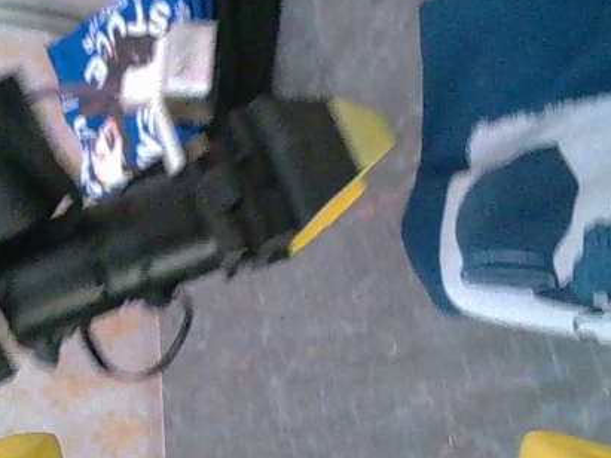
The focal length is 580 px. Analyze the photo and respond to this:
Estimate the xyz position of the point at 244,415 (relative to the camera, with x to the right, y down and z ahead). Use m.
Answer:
(-0.058, 0.177, 0.545)

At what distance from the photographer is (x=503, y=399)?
1.066ft

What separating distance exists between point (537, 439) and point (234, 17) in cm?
46.7

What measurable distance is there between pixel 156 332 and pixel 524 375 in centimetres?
57.8

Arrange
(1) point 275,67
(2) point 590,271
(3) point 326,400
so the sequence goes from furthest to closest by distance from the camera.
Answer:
(1) point 275,67 → (3) point 326,400 → (2) point 590,271

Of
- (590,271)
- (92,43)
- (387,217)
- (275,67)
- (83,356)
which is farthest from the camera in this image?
(83,356)

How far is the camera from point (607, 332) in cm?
24.1

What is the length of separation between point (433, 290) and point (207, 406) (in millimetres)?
376

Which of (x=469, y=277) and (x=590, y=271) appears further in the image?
(x=469, y=277)

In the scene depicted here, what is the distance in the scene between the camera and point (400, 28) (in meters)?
0.388

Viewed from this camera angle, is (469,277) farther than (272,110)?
Yes

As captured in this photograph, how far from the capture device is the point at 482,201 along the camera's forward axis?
0.946 ft

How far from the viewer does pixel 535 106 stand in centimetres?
27.4

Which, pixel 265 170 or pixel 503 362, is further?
pixel 503 362

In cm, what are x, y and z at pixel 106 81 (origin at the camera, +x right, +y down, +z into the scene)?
(-20.9, -15.5, 60.4)

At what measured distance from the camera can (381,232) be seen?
0.402 metres

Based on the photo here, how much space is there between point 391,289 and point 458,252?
10.6 centimetres

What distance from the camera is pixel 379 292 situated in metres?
0.403

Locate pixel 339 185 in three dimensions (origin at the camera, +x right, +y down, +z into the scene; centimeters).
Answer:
(1.5, -1.9, 25.2)

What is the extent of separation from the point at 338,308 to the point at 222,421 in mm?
224

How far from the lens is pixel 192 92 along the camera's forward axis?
0.291 metres

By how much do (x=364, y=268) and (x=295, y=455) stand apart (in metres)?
0.182

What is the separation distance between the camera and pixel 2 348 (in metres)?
0.245
